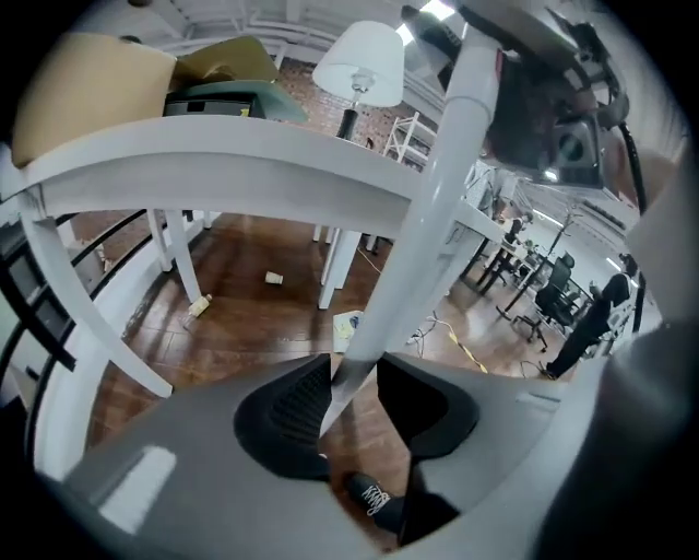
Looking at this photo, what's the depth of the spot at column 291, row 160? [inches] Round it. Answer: About 3 inches
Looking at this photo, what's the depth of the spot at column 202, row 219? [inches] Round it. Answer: About 48 inches
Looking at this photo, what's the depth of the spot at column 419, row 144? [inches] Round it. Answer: About 102 inches
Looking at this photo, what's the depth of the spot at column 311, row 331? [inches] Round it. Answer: About 33 inches
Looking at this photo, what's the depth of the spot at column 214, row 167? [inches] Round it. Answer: About 3 inches
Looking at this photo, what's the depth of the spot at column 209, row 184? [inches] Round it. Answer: About 4 inches
